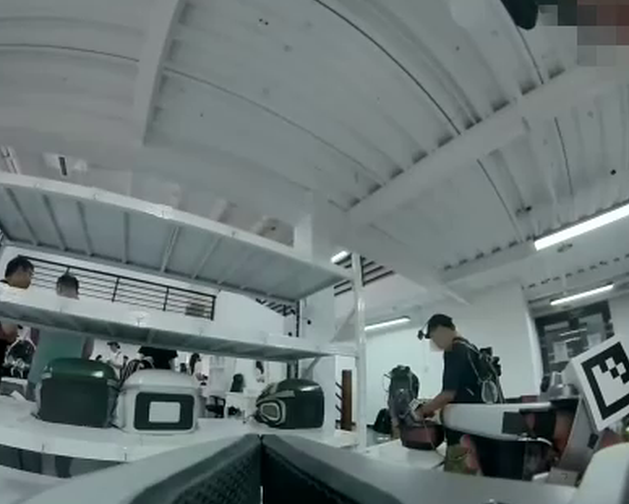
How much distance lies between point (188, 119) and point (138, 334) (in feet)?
4.92

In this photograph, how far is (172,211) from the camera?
85.6cm

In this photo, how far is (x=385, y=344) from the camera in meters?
5.13

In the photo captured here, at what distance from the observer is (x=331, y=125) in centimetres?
177.0

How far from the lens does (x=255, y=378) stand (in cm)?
407.8

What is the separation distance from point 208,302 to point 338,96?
21.265 ft

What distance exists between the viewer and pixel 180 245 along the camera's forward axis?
1.05m

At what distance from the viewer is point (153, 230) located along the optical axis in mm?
937

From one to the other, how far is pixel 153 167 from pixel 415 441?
110.30 inches

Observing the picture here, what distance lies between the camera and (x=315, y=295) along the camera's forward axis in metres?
1.78

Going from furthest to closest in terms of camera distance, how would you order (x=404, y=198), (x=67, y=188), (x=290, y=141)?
(x=404, y=198)
(x=290, y=141)
(x=67, y=188)

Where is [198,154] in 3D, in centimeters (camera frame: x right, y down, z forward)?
(-84.3, -78.2, 174.4)

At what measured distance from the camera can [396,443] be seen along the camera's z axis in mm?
1612

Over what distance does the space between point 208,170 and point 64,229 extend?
1.13 metres

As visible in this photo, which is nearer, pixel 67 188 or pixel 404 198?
pixel 67 188

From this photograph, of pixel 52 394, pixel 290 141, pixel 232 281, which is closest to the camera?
pixel 52 394

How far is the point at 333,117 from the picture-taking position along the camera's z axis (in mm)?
1717

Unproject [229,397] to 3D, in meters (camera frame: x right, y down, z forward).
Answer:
(-1.512, 2.665, 3.752)

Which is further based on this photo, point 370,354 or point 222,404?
point 370,354

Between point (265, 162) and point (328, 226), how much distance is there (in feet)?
2.52

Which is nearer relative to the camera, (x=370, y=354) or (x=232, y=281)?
(x=232, y=281)

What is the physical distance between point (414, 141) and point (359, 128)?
446mm

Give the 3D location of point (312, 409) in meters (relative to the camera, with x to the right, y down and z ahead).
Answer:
(0.016, 0.810, 1.108)
